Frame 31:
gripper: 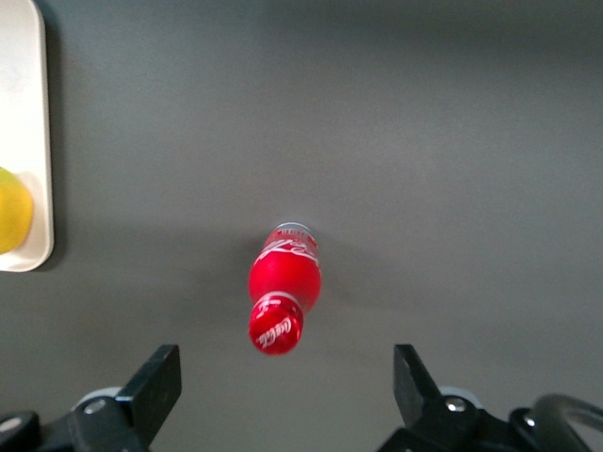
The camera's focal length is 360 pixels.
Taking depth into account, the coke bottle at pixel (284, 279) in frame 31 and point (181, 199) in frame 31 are 18.1 centimetres apart.
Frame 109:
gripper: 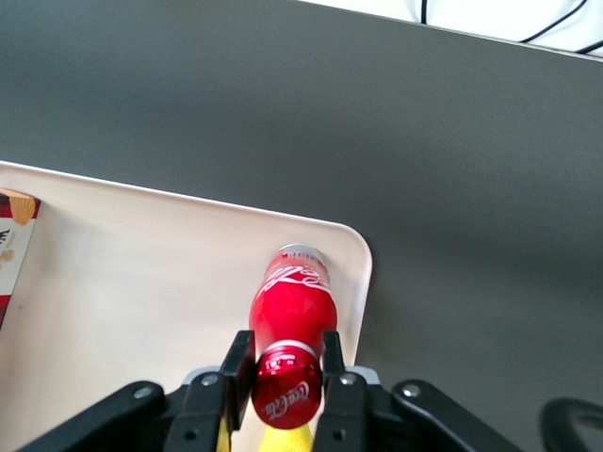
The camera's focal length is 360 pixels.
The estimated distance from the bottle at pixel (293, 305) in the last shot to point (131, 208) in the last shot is 22.7 centimetres.
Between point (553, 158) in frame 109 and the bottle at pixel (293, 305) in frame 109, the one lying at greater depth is point (553, 158) in frame 109.
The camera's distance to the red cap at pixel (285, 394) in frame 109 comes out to 13.3 centimetres.
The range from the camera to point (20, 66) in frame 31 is 33.4 centimetres.
